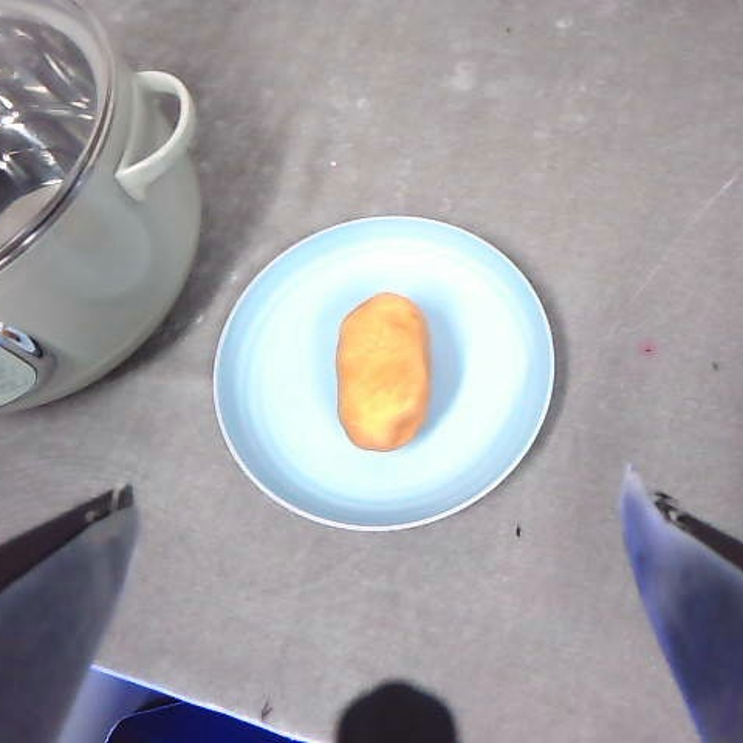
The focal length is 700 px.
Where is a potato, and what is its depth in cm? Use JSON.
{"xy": [381, 359], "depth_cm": 36.9}
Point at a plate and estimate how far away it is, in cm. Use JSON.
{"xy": [488, 324], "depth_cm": 42.4}
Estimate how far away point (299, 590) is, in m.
0.39
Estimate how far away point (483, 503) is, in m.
0.39
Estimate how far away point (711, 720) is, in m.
0.10
